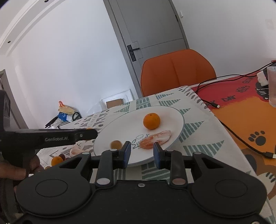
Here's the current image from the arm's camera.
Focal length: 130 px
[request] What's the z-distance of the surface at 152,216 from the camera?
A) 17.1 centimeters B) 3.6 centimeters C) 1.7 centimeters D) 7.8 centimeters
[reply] B
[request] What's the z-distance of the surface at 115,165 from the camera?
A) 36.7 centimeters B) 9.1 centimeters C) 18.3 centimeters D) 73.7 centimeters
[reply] B
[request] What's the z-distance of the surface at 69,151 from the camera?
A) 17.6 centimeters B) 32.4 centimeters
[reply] B
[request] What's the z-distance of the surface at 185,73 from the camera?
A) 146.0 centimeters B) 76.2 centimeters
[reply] B
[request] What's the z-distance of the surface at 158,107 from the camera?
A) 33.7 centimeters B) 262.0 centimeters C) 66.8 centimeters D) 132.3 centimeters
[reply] A
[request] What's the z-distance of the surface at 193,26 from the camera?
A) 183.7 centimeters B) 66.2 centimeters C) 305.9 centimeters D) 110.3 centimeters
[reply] D
